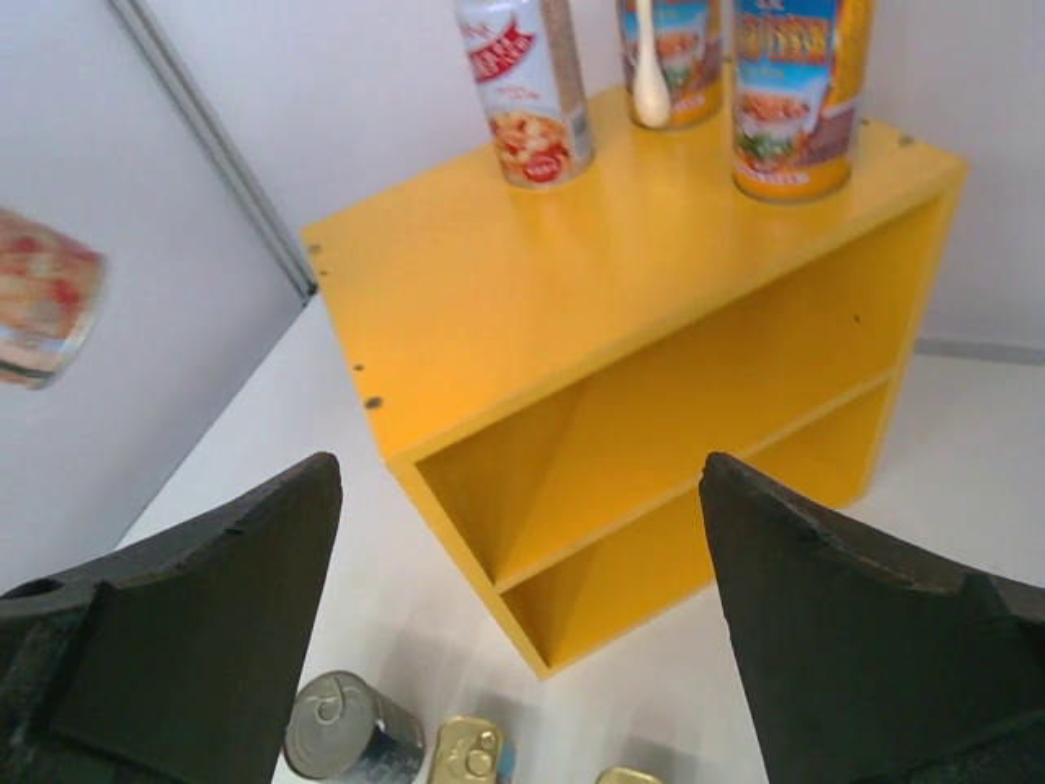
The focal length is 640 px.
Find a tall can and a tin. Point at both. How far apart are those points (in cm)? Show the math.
Tall can: at (800, 48), depth: about 28.9 cm
Tin: at (474, 750), depth: about 48.8 cm
Offset in the image plane: about 46.4 cm
Depth offset = 48.8 - 28.9 = 19.9 cm
Total distance = sqrt(offset in the image plane^2 + depth offset^2) = sqrt(46.4^2 + 19.9^2) = 50.5 cm
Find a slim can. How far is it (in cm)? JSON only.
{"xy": [688, 25], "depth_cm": 37.8}
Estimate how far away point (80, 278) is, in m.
0.25
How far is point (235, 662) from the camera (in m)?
0.10
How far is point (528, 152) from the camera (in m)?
0.40
